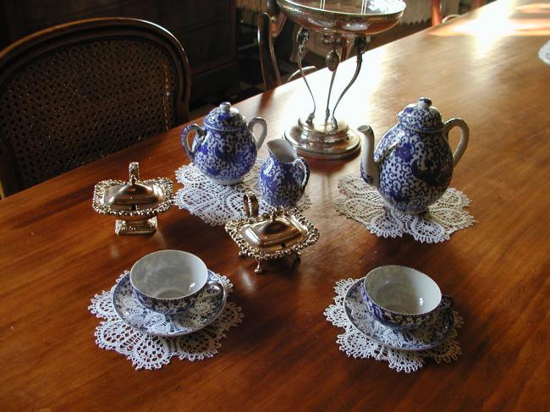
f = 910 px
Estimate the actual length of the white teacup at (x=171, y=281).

0.13 m

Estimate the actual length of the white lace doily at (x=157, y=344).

0.19 m

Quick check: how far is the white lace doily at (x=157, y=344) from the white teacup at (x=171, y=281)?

0.11 m

